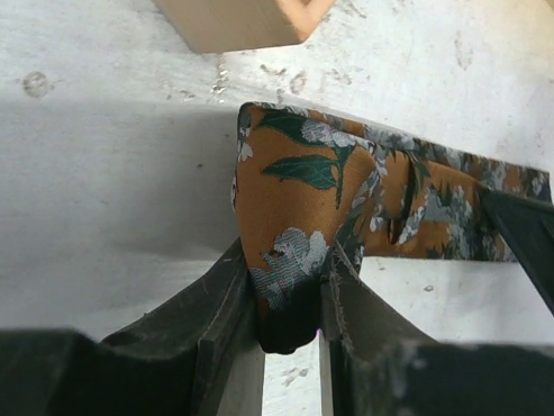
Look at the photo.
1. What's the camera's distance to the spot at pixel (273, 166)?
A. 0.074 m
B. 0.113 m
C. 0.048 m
B. 0.113 m
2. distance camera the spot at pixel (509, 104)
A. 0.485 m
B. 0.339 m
B. 0.339 m
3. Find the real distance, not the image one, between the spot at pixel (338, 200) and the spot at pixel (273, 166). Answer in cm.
1.7 cm
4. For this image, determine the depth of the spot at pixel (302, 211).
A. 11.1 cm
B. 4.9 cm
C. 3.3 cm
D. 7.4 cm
A. 11.1 cm
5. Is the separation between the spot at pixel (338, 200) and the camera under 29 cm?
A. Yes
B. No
A. Yes
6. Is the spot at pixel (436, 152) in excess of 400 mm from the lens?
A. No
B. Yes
A. No
